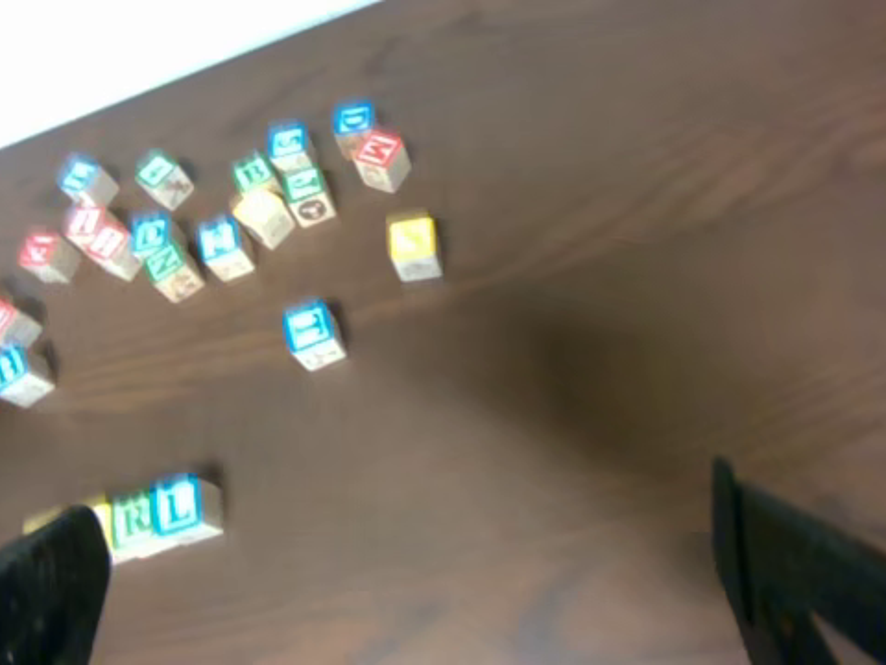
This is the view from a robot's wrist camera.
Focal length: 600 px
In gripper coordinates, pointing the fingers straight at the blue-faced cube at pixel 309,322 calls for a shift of 5.8 cm left and 8.9 cm down.
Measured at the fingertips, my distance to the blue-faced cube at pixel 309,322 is 31.0 cm.
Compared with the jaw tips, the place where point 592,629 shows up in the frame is lower.
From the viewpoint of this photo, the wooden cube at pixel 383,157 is 44.6 cm away.
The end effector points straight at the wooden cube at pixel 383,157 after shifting 1.1 cm left and 0.2 cm up.
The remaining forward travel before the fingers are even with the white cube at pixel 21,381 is 30.9 cm.
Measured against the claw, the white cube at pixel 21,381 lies left.
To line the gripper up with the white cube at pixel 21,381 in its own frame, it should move 27.7 cm left and 14.5 cm down.
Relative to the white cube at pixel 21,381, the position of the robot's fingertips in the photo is lower.
